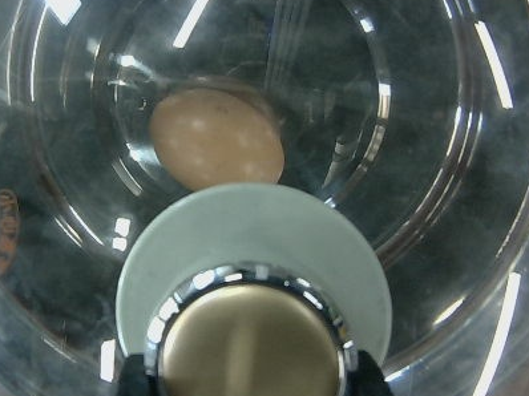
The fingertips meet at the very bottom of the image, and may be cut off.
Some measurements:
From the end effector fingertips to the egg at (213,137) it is 11.9 centimeters.
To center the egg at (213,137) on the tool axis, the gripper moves 0.7 centimeters to the left and 5.9 centimeters up.
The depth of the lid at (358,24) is 26.5 centimeters.
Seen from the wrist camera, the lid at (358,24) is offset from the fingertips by 5.6 centimeters to the right.
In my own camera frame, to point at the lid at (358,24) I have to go up.
